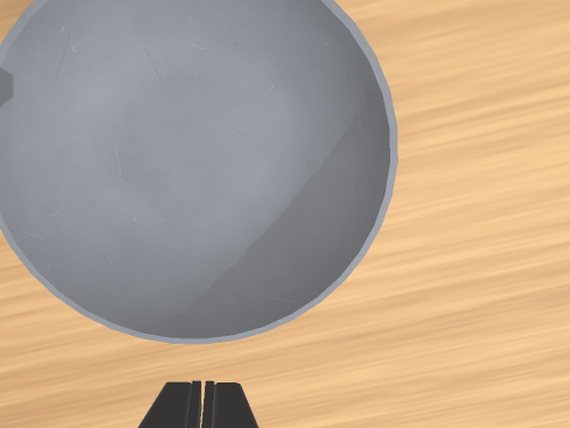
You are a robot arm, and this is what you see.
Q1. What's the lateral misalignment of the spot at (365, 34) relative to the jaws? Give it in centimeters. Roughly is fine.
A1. 6 centimeters right.

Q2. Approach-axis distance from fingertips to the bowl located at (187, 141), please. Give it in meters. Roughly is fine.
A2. 0.12 meters.

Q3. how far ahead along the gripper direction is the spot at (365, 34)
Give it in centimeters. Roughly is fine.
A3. 13 centimeters.

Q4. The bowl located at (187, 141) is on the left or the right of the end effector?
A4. Left.

